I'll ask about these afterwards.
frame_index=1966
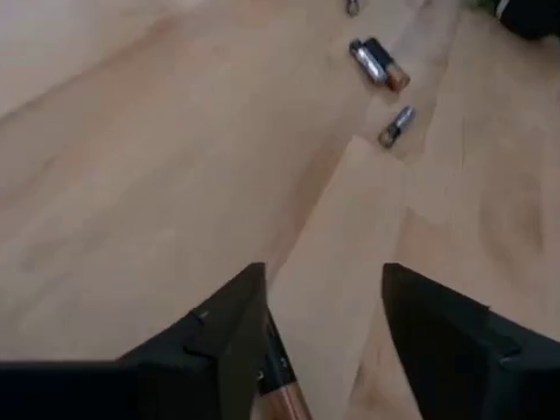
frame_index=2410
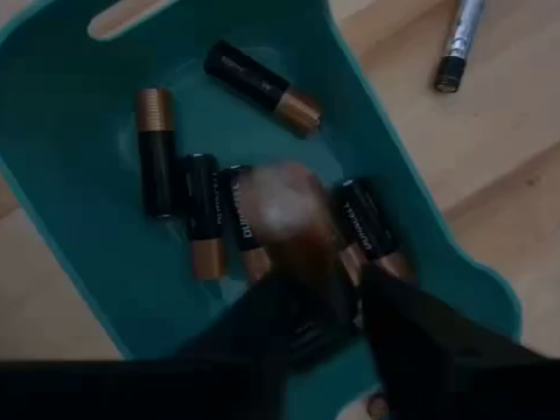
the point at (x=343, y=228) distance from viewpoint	5.9 in.
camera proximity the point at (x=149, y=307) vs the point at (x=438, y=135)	The point at (x=149, y=307).
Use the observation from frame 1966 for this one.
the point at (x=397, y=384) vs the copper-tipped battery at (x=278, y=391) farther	The point at (x=397, y=384).
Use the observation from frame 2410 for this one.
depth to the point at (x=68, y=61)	4.5 in.
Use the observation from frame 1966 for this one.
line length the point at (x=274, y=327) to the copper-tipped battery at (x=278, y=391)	0.9 in.
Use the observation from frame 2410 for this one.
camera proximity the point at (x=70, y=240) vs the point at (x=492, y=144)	The point at (x=70, y=240).
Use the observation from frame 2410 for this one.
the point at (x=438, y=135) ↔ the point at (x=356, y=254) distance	2.5 in.
